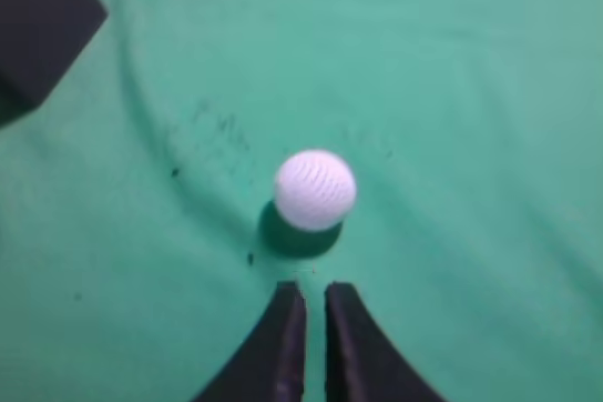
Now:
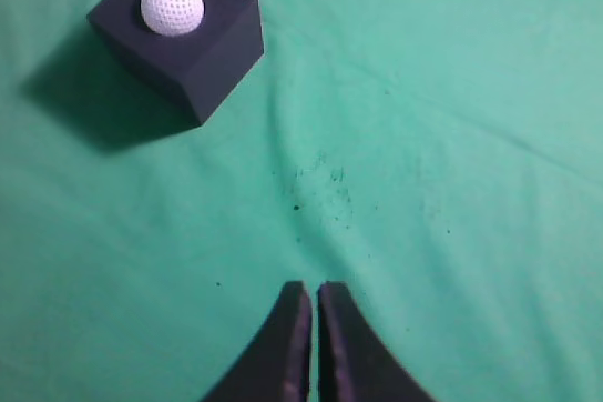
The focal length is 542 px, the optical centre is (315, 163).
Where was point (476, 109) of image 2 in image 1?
[387, 9]
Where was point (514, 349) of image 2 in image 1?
[522, 283]
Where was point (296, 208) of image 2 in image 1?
[175, 172]
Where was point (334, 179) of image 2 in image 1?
[222, 127]
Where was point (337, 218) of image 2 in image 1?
[233, 172]
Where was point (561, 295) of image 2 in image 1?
[564, 196]
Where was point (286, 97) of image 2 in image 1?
[145, 50]
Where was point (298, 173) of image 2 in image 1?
[172, 131]
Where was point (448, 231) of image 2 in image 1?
[387, 153]
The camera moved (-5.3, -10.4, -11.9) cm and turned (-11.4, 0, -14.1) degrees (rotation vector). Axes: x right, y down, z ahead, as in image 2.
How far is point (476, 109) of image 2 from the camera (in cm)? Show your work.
Same point in image 1: (387, 9)
Lens distortion: small
With the camera's turn undone = (387, 9) rotated by (11.4, 0, 14.1) degrees = (445, -90)
Parallax in y = -90 − 109 = -199 px
Pixels from centre = -90 − 163 = -253 px
Depth = (focal length × move down − pixels from centre × move ahead) / parallax = (542 × (-10.4) − (-253) × (-11.9)) / (-199) = (-5636.8 − 3010.7) / (-199) = -8647.5 / (-199) = 43.5 cm
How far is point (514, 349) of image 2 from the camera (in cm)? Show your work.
Same point in image 1: (522, 283)
Lens distortion: small
With the camera's turn undone = (522, 283) rotated by (11.4, 0, 14.1) degrees = (494, 219)
Parallax in y = 219 − 349 = -130 px
Pixels from centre = 219 − 163 = 56 px
Depth = (focal length × move down − pixels from centre × move ahead) / parallax = (542 × (-10.4) − 56 × (-11.9)) / (-130) = (-5636.8 − (-666.4)) / (-130) = -4970.4 / (-130) = 38.2 cm
